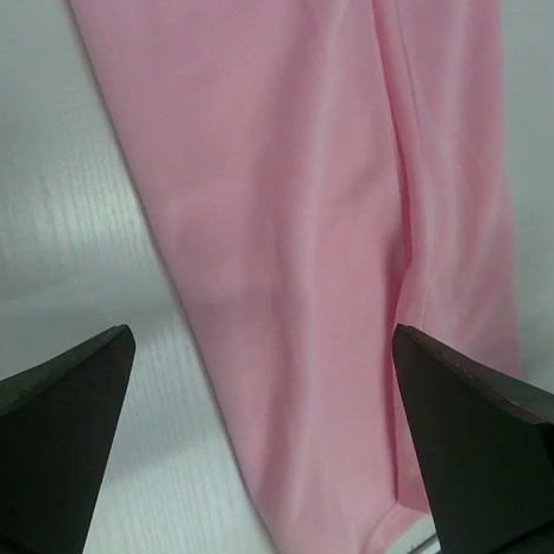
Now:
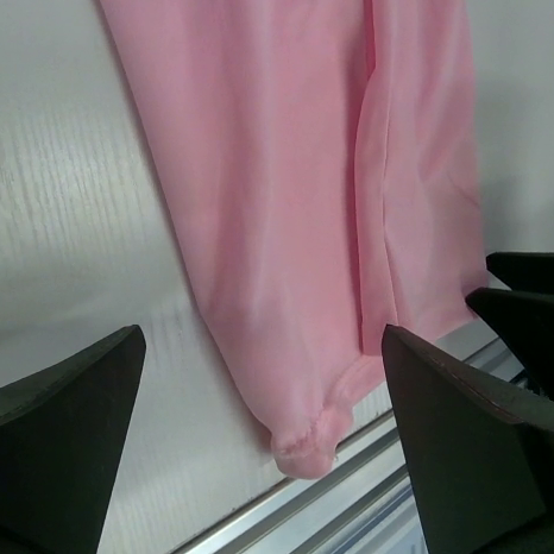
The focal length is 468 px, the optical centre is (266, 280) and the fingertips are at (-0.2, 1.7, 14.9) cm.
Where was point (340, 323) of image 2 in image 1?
[377, 480]
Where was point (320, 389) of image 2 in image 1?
[356, 543]
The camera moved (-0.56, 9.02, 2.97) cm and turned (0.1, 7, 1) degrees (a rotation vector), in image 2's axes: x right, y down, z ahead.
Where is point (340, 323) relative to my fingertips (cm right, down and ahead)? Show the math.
Match in image 1: (377, 480)
Lens distortion: small
Corrected for the turn = (377, 480) rotated by (-0.1, -7, -1) degrees = (321, 475)
Disparity in y = 475 − 323 = 152 px
Pixels from centre = 475 − 280 = 195 px
Depth = (focal length × move down − pixels from centre × move ahead) / disparity = (468 × 9.02 − 195 × 2.97) / 152 = (4221.36 − 579.15) / 152 = 3642.21 / 152 = 24.0 cm
Right of the camera = (x − centre x) × depth / focal length = (340 − 266) × 24.0 / 468 = 3.8 cm
Down from the camera = (y − centre y) × depth / focal length = (323 − 280) × 24.0 / 468 = 2.2 cm
From the fingertips = (right, down, depth) − fingertips = (3.8, 2.2, 24.0) − (-0.2, 1.7, 14.9) = (4.0, 0.5, 9.1) cm
Between the fingers? no
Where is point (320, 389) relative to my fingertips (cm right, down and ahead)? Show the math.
Match in image 1: (356, 543)
Lens distortion: small
Corrected for the turn = (356, 543) rotated by (-0.1, -7, -1) degrees = (302, 539)
Disparity in y = 539 − 389 = 150 px
Pixels from centre = 539 − 280 = 259 px
Depth = (focal length × move down − pixels from centre × move ahead) / disparity = (468 × 9.02 − 259 × 2.97) / 150 = (4221.36 − 769.23) / 150 = 3452.13 / 150 = 23.0 cm
Right of the camera = (x − centre x) × depth / focal length = (320 − 266) × 23.0 / 468 = 2.7 cm
Down from the camera = (y − centre y) × depth / focal length = (389 − 280) × 23.0 / 468 = 5.4 cm
From the fingertips = (right, down, depth) − fingertips = (2.7, 5.4, 23.0) − (-0.2, 1.7, 14.9) = (2.9, 3.7, 8.1) cm
Between the fingers? no
